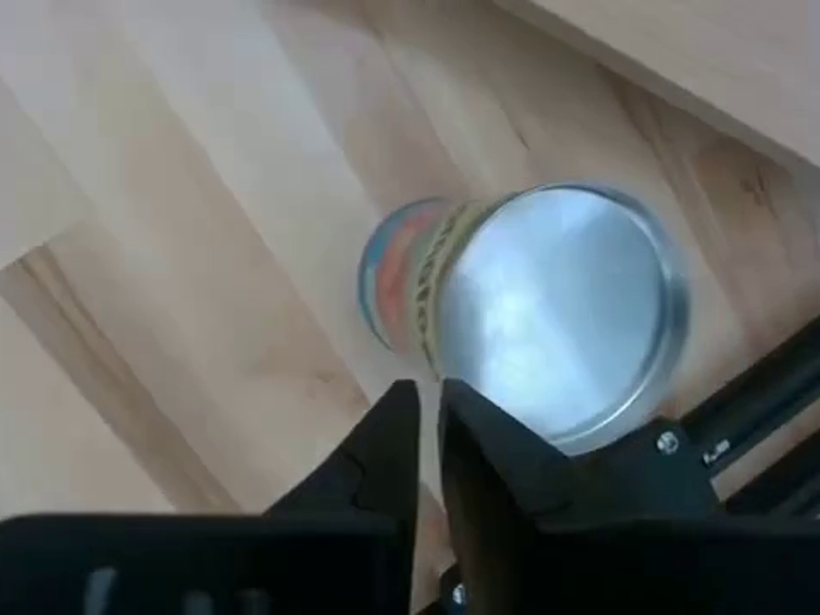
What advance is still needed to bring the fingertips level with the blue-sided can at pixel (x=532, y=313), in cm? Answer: Roughly 1.2 centimetres
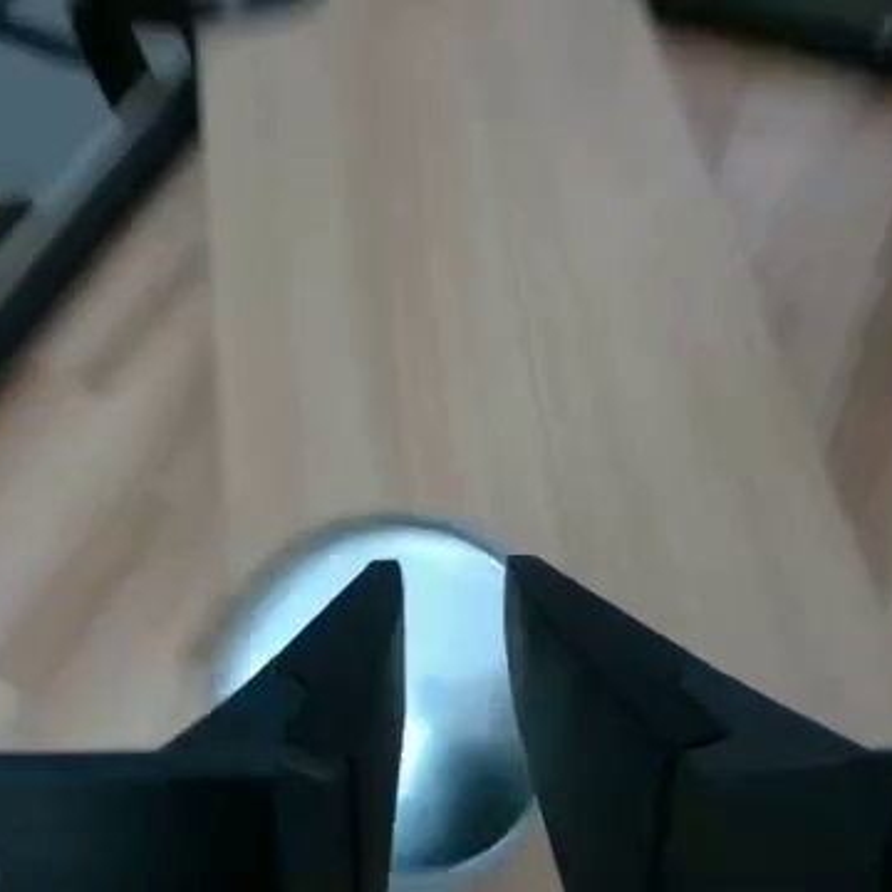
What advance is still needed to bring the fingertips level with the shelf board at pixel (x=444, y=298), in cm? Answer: Roughly 20.5 centimetres
